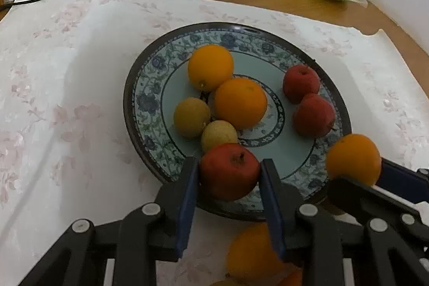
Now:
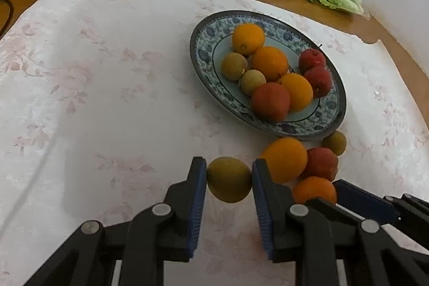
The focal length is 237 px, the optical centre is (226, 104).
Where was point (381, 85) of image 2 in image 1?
[390, 89]
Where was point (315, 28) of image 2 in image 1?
[303, 27]
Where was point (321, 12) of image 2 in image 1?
[309, 4]
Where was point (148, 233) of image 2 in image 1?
on the gripper
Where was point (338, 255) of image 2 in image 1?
on the gripper
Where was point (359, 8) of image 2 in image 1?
out of view
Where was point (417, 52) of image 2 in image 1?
[420, 35]
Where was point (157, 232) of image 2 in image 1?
on the gripper
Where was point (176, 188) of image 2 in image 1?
on the gripper
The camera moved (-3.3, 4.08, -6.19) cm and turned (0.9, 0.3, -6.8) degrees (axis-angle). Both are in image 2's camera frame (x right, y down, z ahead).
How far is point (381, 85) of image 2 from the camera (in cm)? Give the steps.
In image 1: (390, 89)
Lens distortion: too large to triangulate
Depth by eye ≈ 32.1 cm
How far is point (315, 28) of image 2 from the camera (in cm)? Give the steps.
In image 1: (303, 27)
Lens distortion: too large to triangulate
Depth by eye ≈ 36.0 cm
